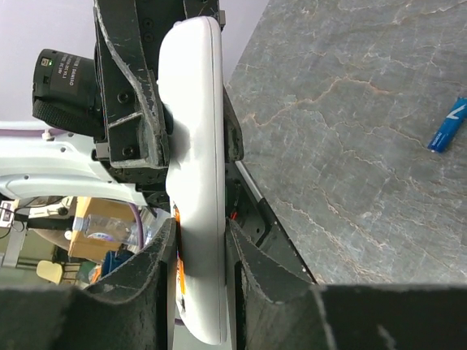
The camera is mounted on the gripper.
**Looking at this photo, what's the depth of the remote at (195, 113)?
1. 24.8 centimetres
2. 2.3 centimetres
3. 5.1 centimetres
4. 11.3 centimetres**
4. 11.3 centimetres

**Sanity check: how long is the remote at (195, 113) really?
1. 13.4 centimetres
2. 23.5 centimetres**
1. 13.4 centimetres

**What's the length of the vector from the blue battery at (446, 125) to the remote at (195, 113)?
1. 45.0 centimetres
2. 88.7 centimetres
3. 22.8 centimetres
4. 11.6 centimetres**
3. 22.8 centimetres

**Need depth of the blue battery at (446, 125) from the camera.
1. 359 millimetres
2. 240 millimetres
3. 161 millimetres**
2. 240 millimetres

